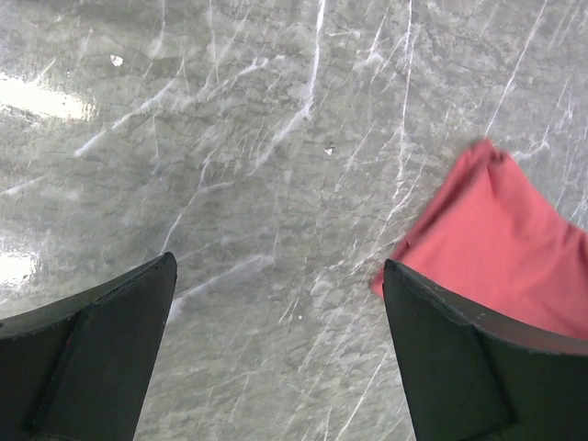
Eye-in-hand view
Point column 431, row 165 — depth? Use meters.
0.390
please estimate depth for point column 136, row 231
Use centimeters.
25.6
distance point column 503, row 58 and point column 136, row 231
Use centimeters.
43.8
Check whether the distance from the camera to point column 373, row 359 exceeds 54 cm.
No
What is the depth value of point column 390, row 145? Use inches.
14.0
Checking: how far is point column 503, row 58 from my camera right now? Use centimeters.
41.4
